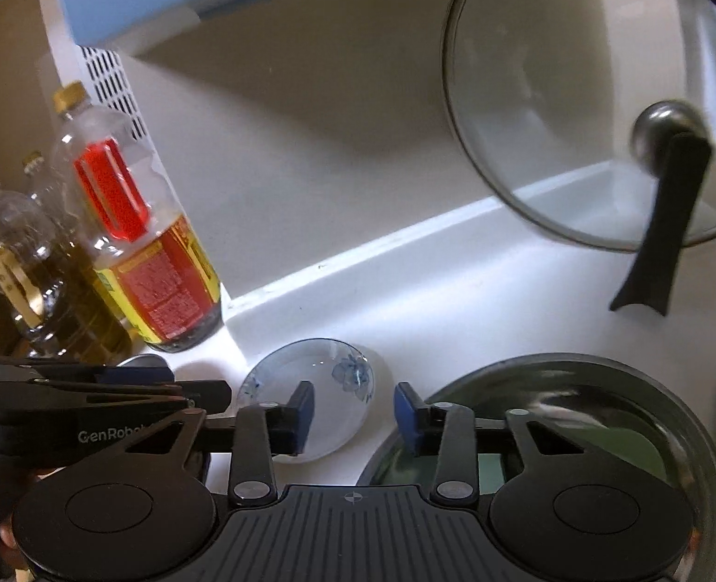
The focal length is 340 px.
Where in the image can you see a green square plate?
[642, 450]

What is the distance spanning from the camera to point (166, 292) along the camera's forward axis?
0.937 ft

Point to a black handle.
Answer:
(666, 226)

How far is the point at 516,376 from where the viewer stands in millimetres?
179

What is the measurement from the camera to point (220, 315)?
343 millimetres

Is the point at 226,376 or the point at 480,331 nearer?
the point at 480,331

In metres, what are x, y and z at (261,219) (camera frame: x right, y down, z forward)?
(-0.070, -0.052, 0.240)

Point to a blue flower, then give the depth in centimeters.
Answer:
[354, 375], 23.9 centimeters

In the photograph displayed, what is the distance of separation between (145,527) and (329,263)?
0.24 meters

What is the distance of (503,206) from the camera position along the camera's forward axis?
0.29m

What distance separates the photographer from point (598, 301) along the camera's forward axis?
0.802 ft

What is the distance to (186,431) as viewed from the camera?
0.240 feet

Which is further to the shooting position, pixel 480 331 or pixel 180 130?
pixel 480 331

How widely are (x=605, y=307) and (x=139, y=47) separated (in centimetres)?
39.4

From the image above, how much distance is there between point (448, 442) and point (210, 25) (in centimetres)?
24.5

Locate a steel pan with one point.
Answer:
(561,380)

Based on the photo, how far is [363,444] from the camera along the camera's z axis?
0.21 metres

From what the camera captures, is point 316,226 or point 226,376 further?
point 226,376

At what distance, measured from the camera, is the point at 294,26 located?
0.568ft

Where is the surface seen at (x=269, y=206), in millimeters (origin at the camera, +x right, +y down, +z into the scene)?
(-63, -61, 237)

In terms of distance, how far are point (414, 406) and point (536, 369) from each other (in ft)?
0.37
